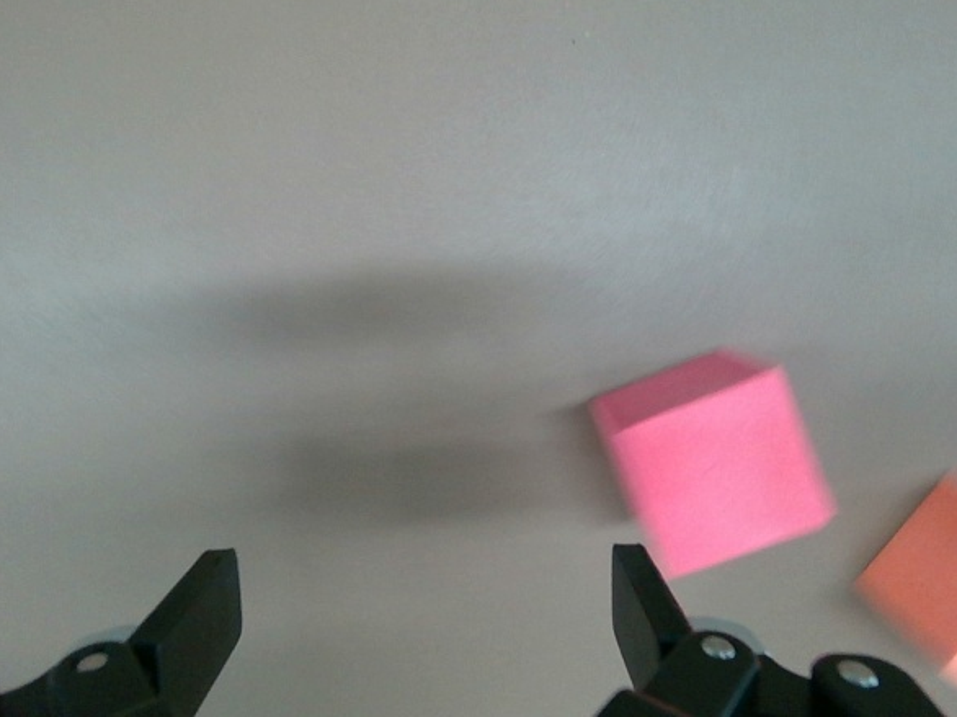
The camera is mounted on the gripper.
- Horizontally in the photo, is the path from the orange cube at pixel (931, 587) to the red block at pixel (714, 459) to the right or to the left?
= left
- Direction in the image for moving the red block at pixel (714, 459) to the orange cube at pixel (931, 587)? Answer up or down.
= down
